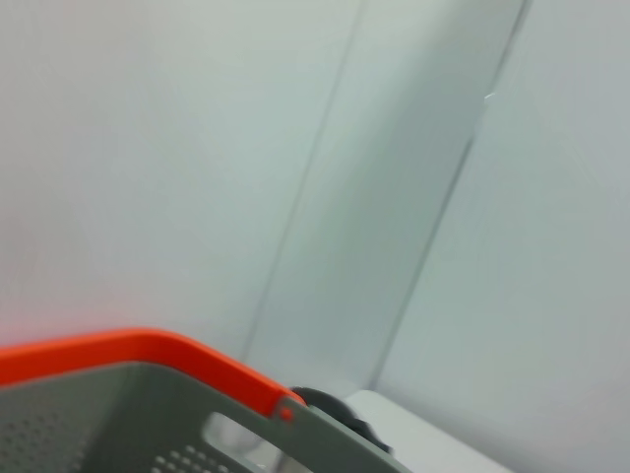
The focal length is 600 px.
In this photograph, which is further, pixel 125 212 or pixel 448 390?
pixel 448 390

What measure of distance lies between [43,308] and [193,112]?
0.163 meters

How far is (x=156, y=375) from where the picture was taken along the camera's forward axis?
0.452 m

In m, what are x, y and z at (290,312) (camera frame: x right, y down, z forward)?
(-0.020, 0.080, 0.662)

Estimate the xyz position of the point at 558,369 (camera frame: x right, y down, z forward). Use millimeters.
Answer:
(349, 179, 843)

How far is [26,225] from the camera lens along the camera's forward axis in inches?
13.91

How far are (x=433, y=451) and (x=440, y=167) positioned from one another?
1.288 ft

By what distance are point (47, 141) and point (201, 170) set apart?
0.420 ft

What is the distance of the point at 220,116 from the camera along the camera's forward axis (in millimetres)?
443

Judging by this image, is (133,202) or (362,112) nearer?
(133,202)

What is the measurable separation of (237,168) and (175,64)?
4.43 inches

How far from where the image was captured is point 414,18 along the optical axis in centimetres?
61.2

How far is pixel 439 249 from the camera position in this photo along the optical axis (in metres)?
0.901

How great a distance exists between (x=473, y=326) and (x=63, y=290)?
2.121 ft

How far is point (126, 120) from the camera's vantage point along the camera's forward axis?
37.8 centimetres

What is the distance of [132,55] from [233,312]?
0.277 metres

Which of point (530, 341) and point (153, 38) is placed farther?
point (530, 341)

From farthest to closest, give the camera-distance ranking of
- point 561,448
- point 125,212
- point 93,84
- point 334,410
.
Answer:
point 561,448
point 334,410
point 125,212
point 93,84

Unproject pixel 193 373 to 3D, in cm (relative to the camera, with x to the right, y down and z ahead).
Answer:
(-8.6, 10.0, 44.8)

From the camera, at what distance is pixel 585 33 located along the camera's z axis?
79.0 centimetres

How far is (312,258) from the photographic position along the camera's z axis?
2.134 ft

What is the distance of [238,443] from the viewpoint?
443mm

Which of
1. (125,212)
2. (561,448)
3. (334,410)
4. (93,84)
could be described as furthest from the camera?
(561,448)
